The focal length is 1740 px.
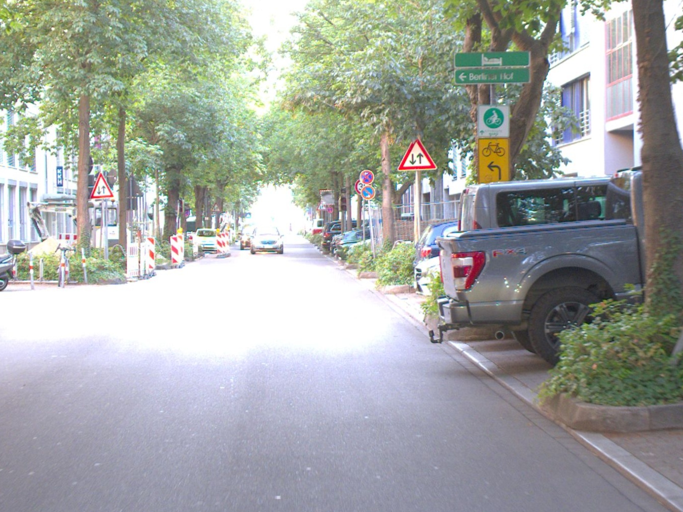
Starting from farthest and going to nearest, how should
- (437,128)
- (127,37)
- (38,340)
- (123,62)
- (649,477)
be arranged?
(123,62)
(127,37)
(437,128)
(38,340)
(649,477)

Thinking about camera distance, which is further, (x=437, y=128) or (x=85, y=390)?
(x=437, y=128)

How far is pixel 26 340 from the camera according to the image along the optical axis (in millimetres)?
22766

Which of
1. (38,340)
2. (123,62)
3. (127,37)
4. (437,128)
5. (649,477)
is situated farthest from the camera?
(123,62)

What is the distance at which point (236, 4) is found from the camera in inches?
1862

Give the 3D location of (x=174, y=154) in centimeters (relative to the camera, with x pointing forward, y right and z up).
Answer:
(7250, -698, 423)

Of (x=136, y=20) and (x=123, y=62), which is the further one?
(x=123, y=62)

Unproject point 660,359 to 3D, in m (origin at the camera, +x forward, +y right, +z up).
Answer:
(12.99, 2.38, -0.77)

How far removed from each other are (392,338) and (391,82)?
42.5ft

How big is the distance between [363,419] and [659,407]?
2.32 meters

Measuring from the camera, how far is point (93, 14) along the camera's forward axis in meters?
43.5

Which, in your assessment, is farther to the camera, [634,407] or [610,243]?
[610,243]

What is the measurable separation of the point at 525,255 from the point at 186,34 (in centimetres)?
2884

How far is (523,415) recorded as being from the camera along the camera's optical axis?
1387 cm

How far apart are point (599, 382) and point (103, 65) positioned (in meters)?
36.9

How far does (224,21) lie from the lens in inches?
1837

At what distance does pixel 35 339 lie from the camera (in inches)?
903

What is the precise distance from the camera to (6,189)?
68359 mm

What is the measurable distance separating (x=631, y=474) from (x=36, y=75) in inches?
1411

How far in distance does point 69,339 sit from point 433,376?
715cm

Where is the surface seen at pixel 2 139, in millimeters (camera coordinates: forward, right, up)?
(57861, -11322, 3877)

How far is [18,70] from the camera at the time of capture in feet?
148

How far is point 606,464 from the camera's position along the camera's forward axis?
37.0ft
